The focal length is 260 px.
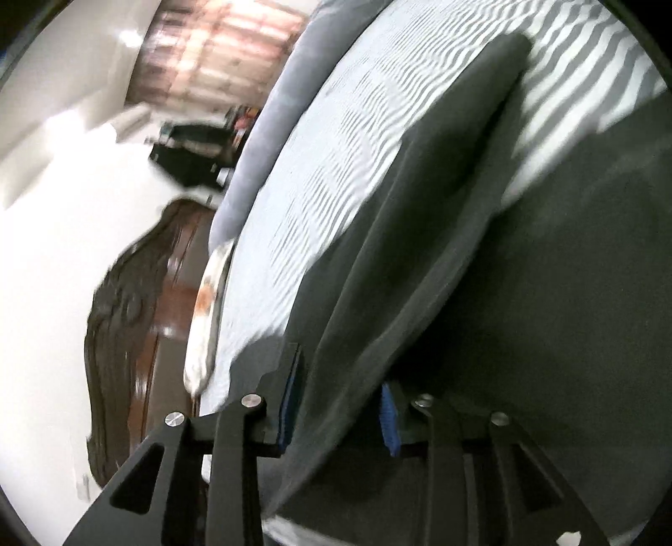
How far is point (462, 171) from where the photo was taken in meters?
0.120

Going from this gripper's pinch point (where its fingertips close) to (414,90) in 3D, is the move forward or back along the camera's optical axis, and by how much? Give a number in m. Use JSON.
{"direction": "forward", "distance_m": 0.058}

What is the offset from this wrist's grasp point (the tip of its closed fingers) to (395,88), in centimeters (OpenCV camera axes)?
(6.8, -25.6, 9.2)

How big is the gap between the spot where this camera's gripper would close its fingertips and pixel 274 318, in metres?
0.227

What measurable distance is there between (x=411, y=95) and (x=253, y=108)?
3.423m

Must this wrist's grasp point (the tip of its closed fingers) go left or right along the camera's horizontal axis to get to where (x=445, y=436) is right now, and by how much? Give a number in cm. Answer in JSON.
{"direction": "right", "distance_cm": 3.0}

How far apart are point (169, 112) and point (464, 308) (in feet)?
13.370

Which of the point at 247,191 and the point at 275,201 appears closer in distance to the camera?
the point at 275,201

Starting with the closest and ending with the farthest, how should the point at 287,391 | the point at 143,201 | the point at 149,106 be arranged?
the point at 287,391, the point at 143,201, the point at 149,106

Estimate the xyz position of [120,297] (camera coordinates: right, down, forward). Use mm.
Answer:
(-1333, 81, 1201)

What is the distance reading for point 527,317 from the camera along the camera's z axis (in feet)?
0.298

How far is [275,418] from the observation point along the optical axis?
0.234 ft

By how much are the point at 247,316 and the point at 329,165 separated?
328 millimetres

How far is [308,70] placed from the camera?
2.076 feet

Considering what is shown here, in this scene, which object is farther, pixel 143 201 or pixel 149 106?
pixel 149 106

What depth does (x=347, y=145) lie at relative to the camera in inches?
11.34

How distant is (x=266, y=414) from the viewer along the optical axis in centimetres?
7.4

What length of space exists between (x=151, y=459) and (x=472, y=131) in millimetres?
205

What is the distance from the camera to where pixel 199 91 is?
7.539 ft

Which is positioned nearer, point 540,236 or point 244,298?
point 540,236

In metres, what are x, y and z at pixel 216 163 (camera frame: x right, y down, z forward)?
(-1.102, -1.139, 2.045)

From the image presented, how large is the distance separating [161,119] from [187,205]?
6.150ft

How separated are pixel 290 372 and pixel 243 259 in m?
0.726

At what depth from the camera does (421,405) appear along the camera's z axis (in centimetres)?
7.4

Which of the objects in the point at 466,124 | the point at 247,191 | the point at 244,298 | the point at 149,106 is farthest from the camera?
the point at 149,106

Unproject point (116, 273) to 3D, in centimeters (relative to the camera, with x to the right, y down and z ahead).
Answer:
(-144.4, -7.9, 125.7)

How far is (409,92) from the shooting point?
7.71 inches
